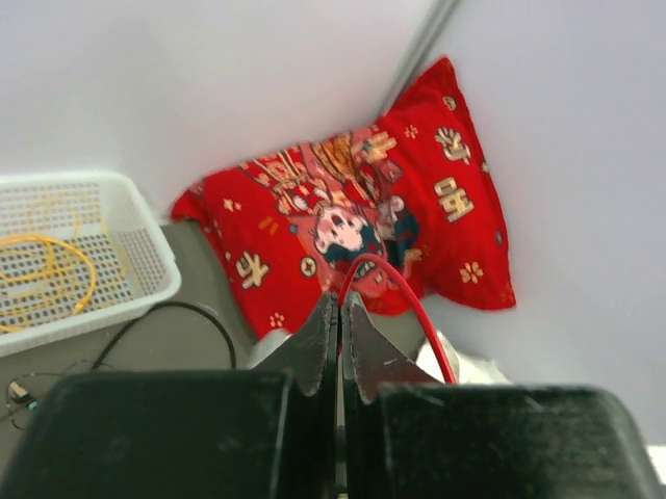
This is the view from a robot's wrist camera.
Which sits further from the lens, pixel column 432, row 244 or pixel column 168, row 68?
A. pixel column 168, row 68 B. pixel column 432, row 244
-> B.
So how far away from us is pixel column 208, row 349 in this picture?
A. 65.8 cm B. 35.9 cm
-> A.
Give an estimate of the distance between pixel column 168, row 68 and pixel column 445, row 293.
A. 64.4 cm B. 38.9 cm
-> A.
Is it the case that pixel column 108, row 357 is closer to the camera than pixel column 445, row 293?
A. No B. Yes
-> B.
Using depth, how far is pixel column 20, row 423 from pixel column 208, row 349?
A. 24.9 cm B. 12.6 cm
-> A.
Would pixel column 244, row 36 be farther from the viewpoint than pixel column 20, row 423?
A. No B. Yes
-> B.
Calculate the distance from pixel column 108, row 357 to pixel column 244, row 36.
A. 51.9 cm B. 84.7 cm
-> A.
